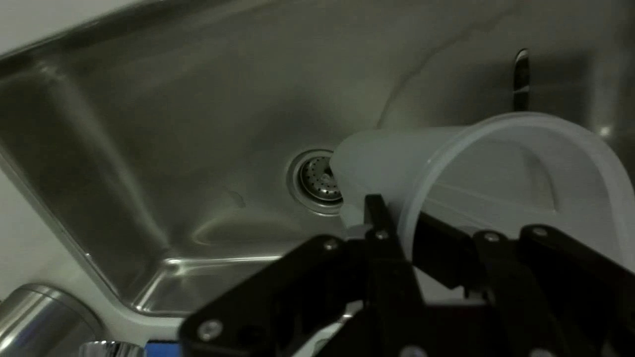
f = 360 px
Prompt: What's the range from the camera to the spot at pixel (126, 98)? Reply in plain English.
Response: That's 52.4 cm.

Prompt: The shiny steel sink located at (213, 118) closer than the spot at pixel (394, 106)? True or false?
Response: False

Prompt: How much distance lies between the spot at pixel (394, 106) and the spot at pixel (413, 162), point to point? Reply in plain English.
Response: Somewhere around 30.5 cm.

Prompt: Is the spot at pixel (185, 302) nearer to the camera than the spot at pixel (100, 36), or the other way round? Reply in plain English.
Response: the spot at pixel (100, 36)

